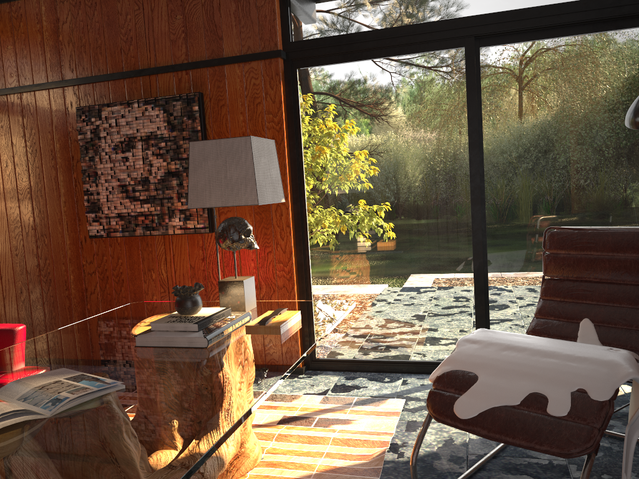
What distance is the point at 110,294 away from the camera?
12.4ft

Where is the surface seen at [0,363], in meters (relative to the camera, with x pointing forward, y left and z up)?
(1.82, 1.05, -0.41)

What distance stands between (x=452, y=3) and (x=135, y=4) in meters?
1.96

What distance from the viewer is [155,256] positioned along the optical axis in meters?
3.66

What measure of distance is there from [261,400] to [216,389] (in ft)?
0.48

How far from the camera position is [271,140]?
241 cm

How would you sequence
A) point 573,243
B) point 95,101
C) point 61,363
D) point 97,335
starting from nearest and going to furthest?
point 61,363 < point 97,335 < point 573,243 < point 95,101

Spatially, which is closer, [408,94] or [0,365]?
[0,365]

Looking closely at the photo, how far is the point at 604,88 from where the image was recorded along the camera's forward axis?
294 cm

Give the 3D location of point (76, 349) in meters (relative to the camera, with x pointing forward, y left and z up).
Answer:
(1.94, 0.85, -0.39)

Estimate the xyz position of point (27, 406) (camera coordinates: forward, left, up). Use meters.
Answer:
(1.40, 0.74, -0.42)

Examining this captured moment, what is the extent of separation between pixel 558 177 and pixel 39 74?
11.1 ft

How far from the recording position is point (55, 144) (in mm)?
3777

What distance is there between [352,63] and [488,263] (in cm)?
141

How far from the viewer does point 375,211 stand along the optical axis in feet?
10.8

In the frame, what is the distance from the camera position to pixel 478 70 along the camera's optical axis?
3099mm

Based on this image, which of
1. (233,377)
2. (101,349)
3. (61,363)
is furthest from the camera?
(101,349)

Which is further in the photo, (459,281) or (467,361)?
(459,281)

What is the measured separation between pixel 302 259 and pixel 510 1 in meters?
1.86

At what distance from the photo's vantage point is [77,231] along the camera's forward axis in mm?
3803

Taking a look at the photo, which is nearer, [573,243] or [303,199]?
[573,243]

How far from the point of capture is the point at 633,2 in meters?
2.81

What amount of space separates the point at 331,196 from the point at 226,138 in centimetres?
124
